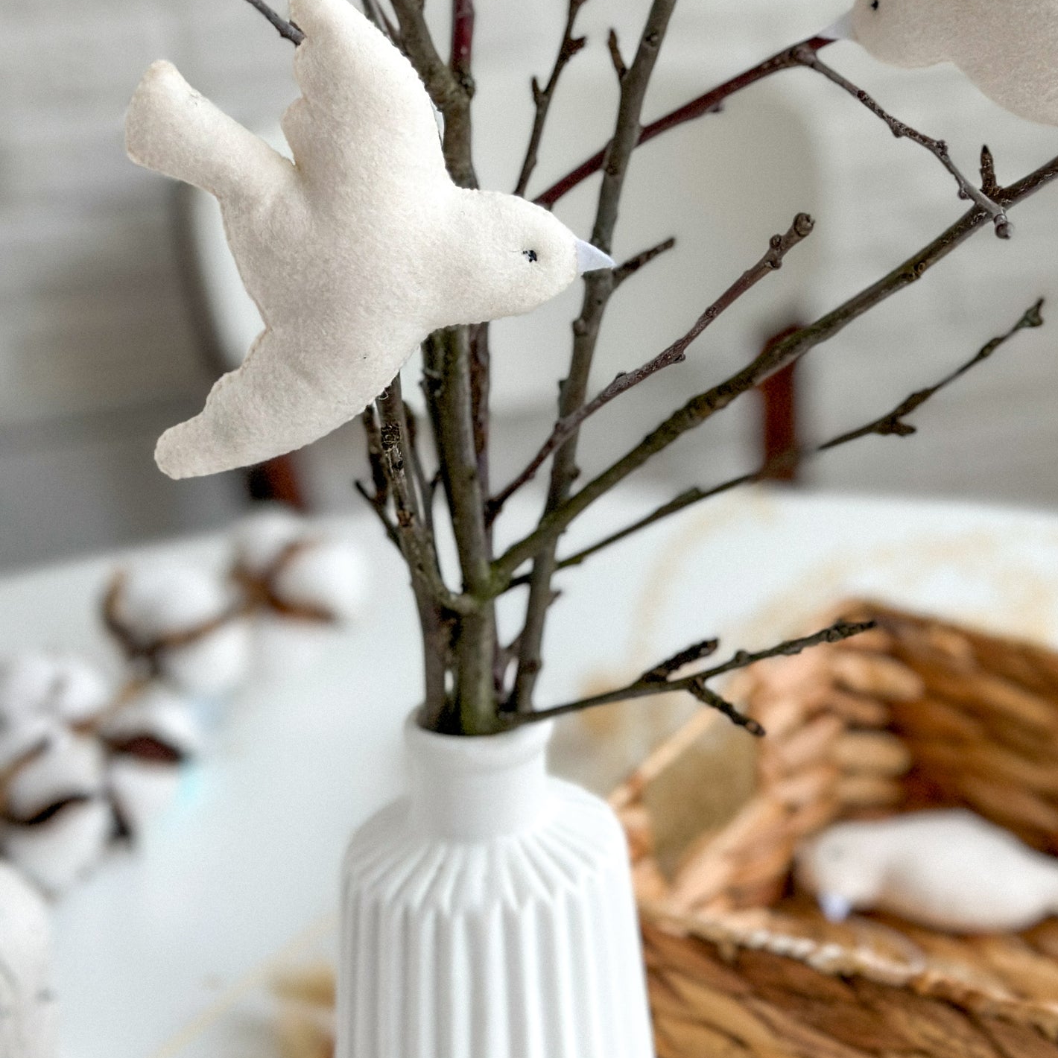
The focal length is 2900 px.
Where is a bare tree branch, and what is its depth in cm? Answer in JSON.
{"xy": [803, 454], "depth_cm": 73.8}
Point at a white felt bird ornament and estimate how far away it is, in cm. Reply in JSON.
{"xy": [339, 237], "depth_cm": 57.7}
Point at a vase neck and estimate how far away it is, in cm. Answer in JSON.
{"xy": [478, 782], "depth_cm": 69.1}
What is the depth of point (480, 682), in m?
0.69
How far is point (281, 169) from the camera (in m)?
0.58
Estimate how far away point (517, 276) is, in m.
0.58
